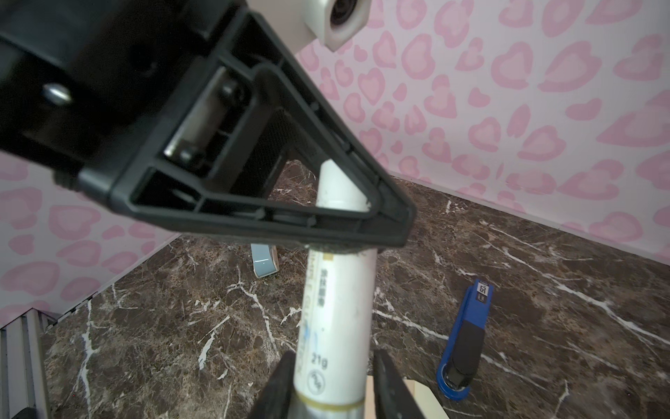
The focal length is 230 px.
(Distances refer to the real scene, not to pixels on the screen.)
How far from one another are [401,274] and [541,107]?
0.343 meters

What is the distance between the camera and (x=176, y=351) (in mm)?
371

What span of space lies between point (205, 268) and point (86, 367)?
8.24 inches

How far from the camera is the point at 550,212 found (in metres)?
0.454

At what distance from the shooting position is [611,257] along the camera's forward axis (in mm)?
378

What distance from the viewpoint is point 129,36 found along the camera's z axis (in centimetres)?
5.6

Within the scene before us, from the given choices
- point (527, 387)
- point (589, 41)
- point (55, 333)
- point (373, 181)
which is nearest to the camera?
point (373, 181)

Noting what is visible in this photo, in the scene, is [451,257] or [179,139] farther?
[451,257]

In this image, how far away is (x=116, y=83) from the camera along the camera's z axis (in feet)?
0.188

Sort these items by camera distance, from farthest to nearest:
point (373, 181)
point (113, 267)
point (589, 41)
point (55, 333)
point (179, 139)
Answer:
point (113, 267) > point (55, 333) > point (589, 41) > point (373, 181) > point (179, 139)

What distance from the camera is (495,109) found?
0.424 metres

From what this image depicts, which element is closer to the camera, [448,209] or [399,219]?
[399,219]

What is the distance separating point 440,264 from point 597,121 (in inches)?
11.99

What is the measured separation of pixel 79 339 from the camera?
40.8cm

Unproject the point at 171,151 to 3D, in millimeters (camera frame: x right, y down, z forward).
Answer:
(-43, -15, 62)

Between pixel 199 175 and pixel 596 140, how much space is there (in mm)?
542

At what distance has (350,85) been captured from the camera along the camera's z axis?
1.931 feet

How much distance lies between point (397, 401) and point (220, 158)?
0.083 meters

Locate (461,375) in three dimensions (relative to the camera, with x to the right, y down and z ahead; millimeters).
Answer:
(139, 167, 253)

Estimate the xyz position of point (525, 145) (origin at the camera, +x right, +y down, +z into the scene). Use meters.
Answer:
(0.347, -0.110, 0.424)

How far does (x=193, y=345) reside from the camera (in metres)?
0.373

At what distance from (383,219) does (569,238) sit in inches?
20.45

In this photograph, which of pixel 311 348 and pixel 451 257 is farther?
pixel 451 257
